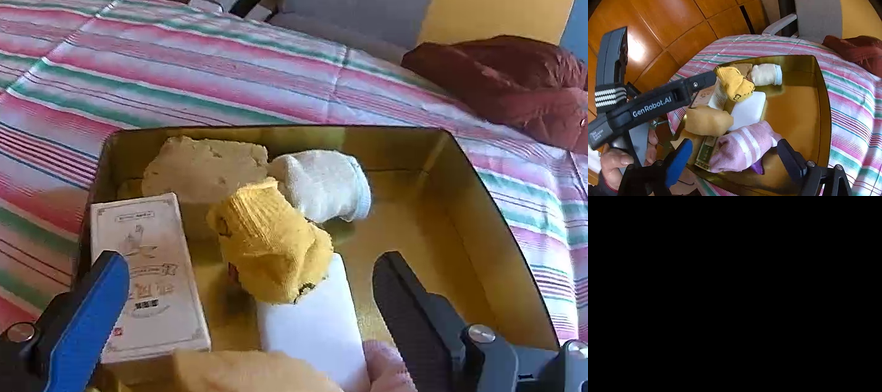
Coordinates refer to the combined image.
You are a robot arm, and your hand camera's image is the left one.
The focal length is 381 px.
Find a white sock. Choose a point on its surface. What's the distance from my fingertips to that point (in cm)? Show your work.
Where the fingertips would meet: at (248, 249), depth ≈ 13.1 cm
White sock: at (323, 184), depth ≈ 24.8 cm
Ahead = object depth − fingertip depth = 24.8 − 13.1 = 11.7 cm
Right of the fingertips ≈ 4.9 cm
Down from the fingertips ≈ -1.2 cm
Straight-line distance = √(ahead² + right² + down²) = √(11.7² + 4.9² + (-1.2)²) = 12.7 cm
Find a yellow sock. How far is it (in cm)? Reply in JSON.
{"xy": [273, 249], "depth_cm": 17.1}
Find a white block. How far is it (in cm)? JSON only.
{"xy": [313, 321], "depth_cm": 20.0}
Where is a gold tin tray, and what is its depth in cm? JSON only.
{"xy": [473, 213], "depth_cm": 25.3}
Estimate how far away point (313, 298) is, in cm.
21.1
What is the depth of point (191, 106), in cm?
35.2
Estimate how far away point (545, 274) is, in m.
0.25
